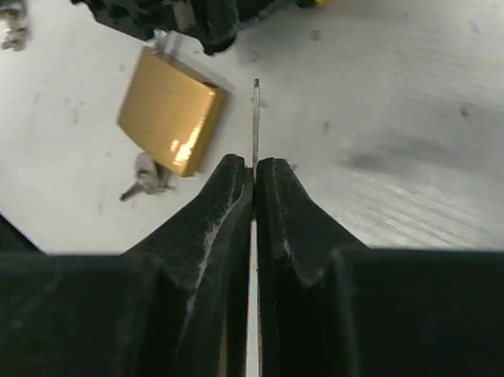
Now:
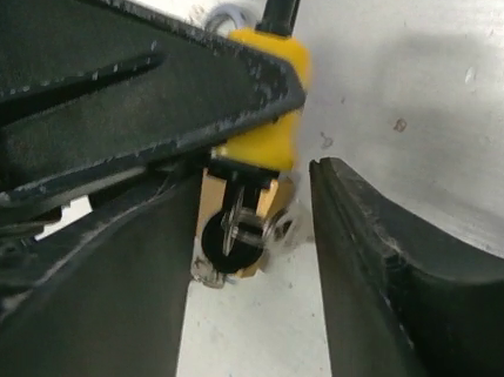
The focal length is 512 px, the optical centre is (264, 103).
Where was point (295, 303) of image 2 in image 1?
hidden
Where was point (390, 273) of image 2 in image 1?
on the gripper
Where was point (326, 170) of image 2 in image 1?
on the gripper
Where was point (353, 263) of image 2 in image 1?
on the gripper
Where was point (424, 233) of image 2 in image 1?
on the gripper
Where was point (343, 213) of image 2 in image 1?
on the gripper
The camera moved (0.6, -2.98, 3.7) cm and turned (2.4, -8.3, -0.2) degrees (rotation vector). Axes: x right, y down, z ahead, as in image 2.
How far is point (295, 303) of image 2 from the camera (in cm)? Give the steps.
Same point in image 1: hidden, so can't triangulate
Depth ≈ 22.3 cm
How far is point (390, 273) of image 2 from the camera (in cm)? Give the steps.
Same point in image 1: it moves with the camera, so can't triangulate
Depth ≈ 6.8 cm
